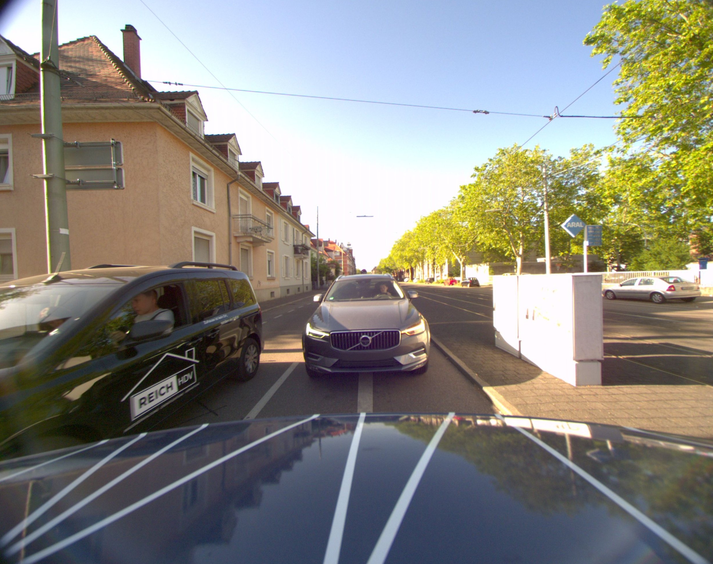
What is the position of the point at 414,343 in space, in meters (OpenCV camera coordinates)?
(0.83, 0.87, 3.68)

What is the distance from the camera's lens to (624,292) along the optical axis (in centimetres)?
1515

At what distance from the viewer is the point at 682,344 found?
531cm

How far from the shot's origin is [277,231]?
2179cm

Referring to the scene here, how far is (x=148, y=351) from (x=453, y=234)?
4290 cm

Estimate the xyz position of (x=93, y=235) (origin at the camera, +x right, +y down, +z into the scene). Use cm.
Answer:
(-920, -161, 946)

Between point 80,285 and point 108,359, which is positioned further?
point 80,285

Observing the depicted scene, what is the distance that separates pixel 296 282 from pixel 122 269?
18.2 meters

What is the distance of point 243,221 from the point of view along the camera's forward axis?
53.6 feet

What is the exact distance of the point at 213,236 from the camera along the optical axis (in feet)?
41.9

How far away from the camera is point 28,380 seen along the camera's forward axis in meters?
1.67

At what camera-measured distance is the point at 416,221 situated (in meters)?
60.4

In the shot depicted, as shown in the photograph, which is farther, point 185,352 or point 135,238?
point 135,238

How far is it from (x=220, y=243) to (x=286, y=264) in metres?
11.5

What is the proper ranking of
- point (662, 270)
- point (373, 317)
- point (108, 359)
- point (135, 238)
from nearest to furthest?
point (108, 359) < point (373, 317) < point (135, 238) < point (662, 270)

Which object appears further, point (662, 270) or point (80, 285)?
point (662, 270)

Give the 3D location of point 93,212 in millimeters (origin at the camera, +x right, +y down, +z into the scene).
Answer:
(-9202, -2429, 9446)

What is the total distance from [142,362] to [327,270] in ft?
122

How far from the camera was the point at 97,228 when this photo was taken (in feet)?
31.0

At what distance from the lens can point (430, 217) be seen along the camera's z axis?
163ft

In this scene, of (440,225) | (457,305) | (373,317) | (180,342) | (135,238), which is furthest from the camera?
(440,225)

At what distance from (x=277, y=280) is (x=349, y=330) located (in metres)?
19.2

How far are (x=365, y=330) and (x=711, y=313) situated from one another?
15.5m
